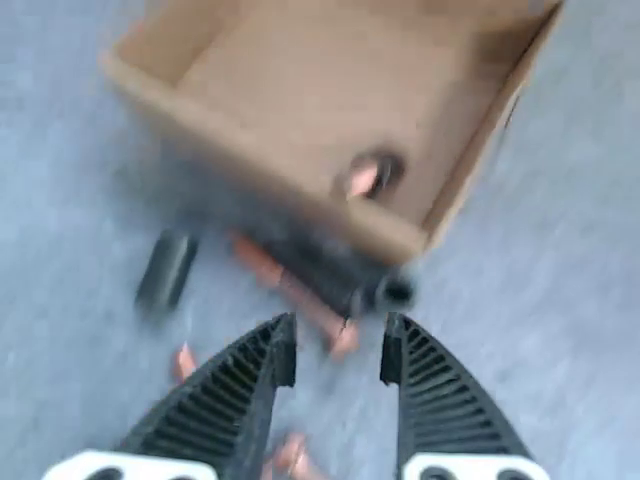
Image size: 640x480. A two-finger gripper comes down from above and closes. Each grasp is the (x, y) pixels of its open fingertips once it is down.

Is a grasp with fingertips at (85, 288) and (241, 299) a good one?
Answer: Yes

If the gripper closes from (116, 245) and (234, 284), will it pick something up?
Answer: Yes

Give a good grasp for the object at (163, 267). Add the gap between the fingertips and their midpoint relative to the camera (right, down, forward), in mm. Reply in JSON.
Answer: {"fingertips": [[130, 259], [211, 289]], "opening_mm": 40, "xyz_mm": [-73, 15, 206]}

